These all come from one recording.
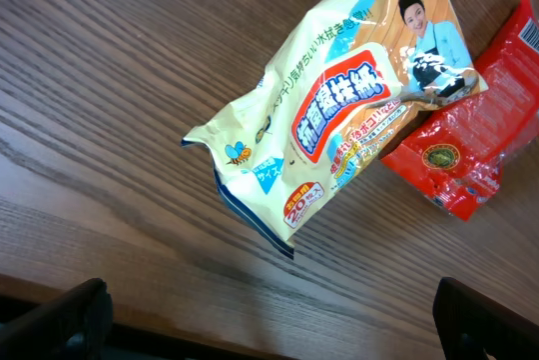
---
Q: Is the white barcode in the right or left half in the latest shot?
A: Right
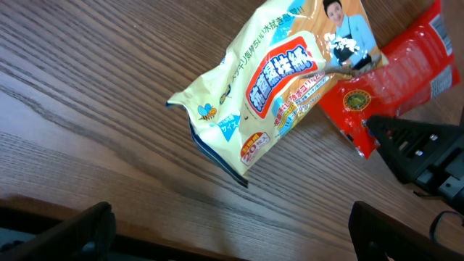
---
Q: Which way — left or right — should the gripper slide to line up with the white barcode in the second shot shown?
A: Right
